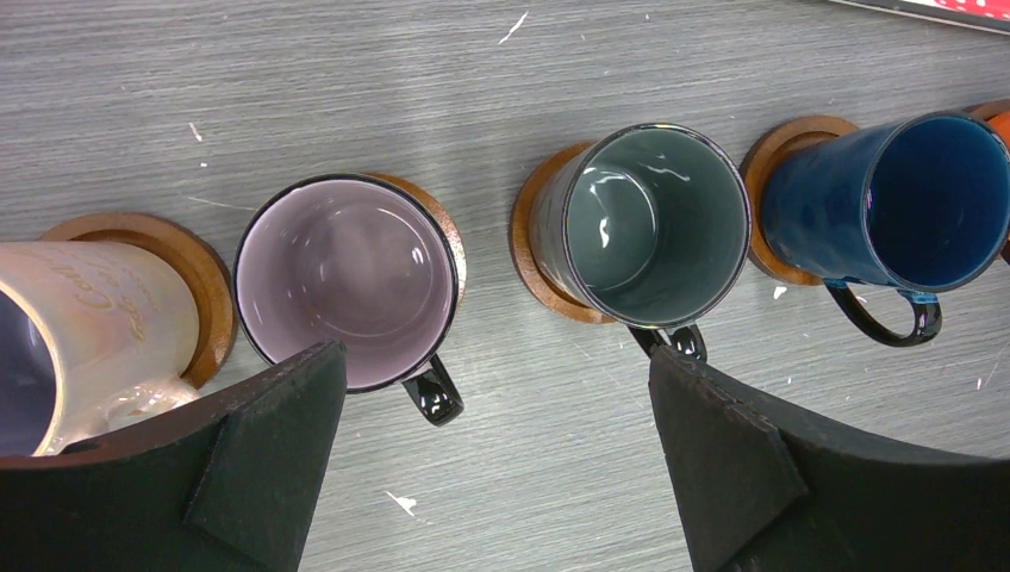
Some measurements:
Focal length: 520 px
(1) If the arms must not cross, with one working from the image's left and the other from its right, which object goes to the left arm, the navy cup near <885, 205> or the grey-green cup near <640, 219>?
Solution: the grey-green cup
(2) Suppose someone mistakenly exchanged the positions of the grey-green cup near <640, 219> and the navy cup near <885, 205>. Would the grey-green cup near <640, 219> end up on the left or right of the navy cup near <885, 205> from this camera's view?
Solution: right
